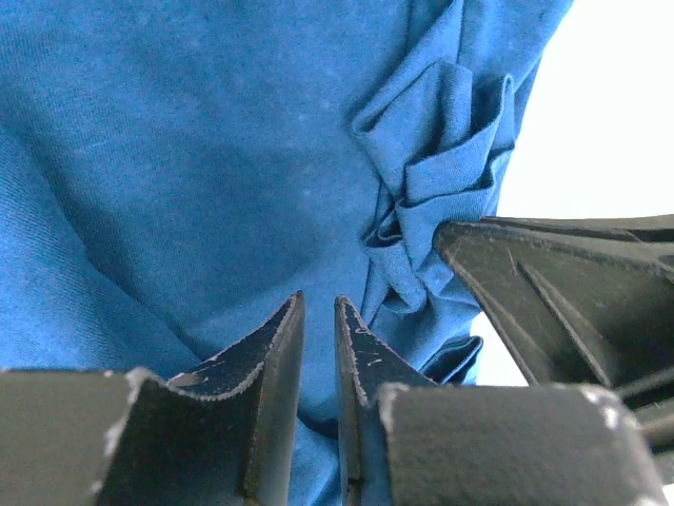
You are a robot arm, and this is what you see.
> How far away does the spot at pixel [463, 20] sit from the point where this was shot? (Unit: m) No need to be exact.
0.15 m
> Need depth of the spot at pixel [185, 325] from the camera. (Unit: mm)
150 mm
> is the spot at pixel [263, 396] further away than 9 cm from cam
No
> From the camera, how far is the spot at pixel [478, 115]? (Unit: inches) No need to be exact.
6 in
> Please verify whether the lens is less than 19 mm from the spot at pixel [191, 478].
No
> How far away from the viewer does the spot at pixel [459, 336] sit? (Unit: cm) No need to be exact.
25 cm
